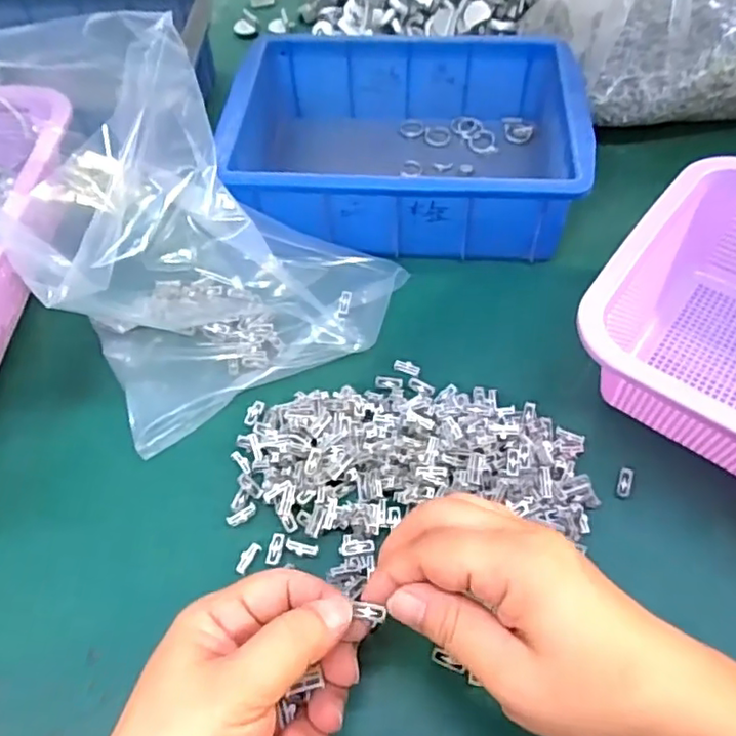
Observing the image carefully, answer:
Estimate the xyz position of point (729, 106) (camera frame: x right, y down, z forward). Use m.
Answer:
(0.279, -0.202, 0.484)

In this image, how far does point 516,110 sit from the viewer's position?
20.28 inches

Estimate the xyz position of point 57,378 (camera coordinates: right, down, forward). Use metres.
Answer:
(-0.194, 0.007, 0.392)

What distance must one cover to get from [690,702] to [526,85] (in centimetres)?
44.4

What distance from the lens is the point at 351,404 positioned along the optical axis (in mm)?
362

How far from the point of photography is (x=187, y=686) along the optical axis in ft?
0.714

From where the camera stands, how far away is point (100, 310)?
0.410m

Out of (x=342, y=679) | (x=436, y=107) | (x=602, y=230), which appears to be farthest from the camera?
(x=436, y=107)

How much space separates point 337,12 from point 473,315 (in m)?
0.371

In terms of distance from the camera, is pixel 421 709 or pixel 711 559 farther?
pixel 711 559

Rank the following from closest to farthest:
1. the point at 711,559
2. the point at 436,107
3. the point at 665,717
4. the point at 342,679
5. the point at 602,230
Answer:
the point at 665,717
the point at 342,679
the point at 711,559
the point at 602,230
the point at 436,107

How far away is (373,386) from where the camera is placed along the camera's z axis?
1.255 feet

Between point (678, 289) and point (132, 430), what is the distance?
355 mm

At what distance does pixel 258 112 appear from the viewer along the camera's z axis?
47.9 centimetres

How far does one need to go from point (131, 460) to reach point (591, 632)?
0.261 meters

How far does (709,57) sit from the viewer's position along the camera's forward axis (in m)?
0.456

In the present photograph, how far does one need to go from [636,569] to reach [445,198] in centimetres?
24.4

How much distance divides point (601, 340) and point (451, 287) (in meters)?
0.137

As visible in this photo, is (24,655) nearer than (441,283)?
Yes

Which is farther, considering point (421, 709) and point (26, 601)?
point (26, 601)

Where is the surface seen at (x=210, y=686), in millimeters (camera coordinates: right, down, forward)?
(-54, 110, 216)

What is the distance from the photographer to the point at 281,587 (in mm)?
260

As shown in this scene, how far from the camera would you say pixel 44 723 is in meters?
0.290
